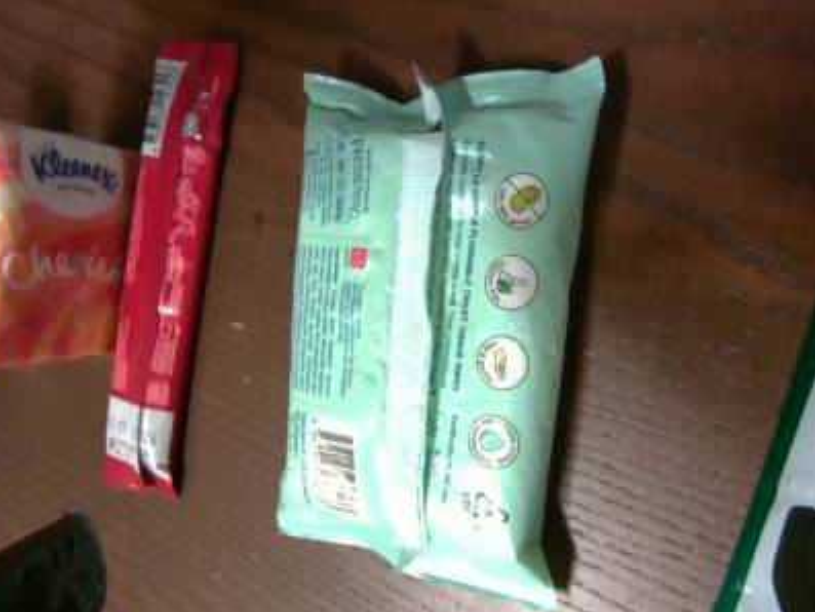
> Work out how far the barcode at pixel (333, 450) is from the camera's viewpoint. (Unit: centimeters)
17.9 cm.
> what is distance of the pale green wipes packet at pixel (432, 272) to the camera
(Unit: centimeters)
16.2 cm.
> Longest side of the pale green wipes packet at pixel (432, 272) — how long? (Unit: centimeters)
12.6 cm.
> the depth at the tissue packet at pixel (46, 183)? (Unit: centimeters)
20.1 cm.
